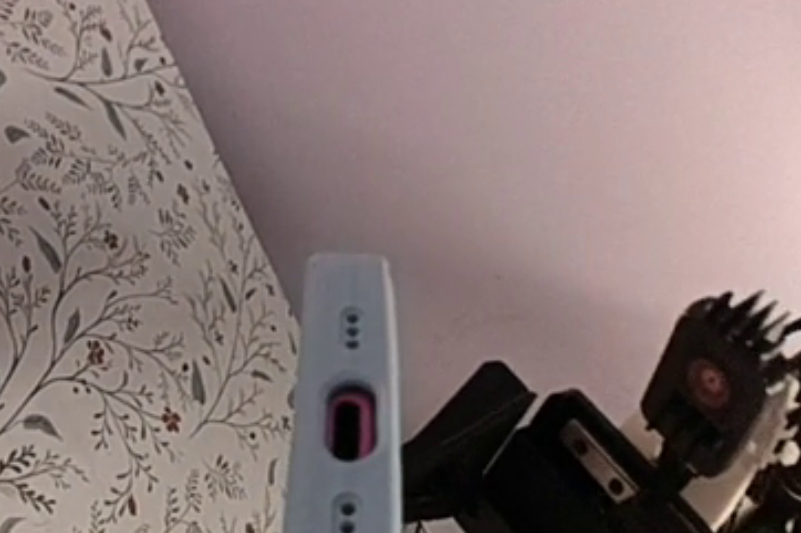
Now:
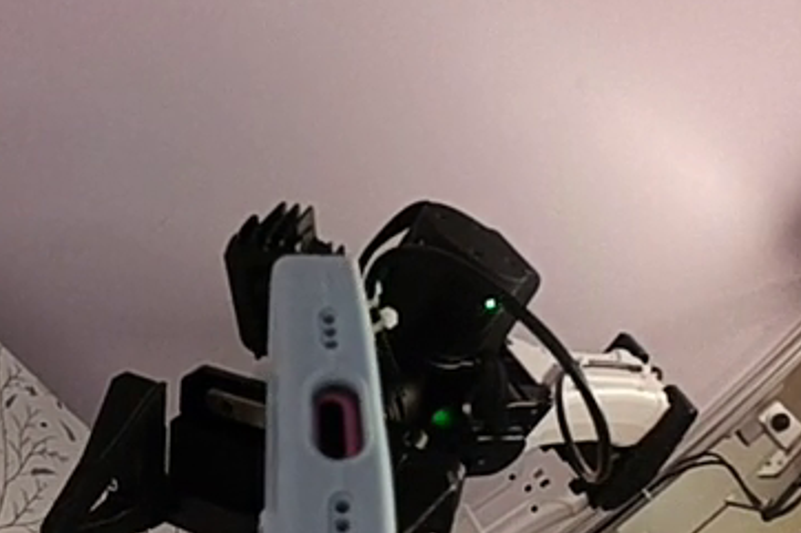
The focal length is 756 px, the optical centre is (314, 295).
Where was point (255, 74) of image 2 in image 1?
[602, 63]
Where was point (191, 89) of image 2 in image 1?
[534, 54]
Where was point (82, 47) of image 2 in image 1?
out of view
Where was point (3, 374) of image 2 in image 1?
[250, 264]
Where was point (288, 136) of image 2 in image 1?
[612, 136]
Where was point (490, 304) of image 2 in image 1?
moved
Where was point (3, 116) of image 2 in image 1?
[334, 9]
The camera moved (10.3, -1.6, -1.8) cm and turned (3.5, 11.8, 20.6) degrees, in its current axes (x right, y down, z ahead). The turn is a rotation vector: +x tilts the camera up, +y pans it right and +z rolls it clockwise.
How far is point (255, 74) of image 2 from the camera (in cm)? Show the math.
Match in image 1: (602, 63)
Lens distortion: too large to triangulate
Depth ~ 70.2 cm
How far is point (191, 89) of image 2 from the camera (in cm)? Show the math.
Match in image 1: (534, 54)
Lens distortion: too large to triangulate
Depth ~ 70.2 cm
